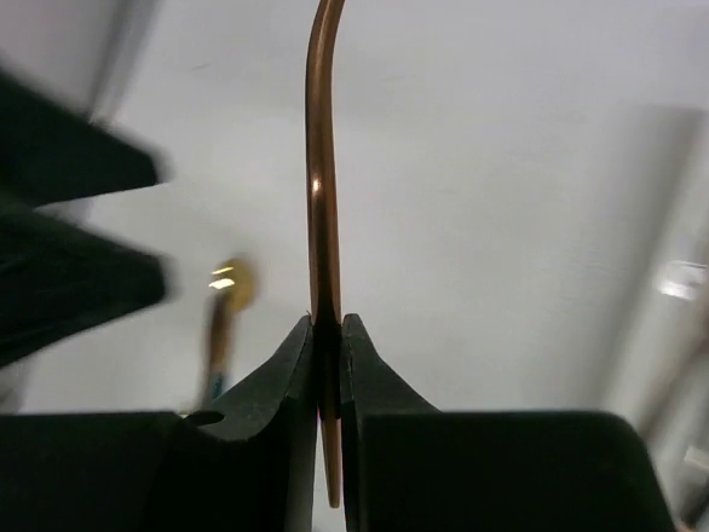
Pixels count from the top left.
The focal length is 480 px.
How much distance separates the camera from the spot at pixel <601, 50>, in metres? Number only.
0.321

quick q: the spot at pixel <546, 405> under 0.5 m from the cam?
Yes.

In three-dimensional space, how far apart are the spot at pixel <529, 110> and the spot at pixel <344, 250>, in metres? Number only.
0.173

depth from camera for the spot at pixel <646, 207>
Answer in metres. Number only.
0.298

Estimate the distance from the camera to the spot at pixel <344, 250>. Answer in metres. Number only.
0.390

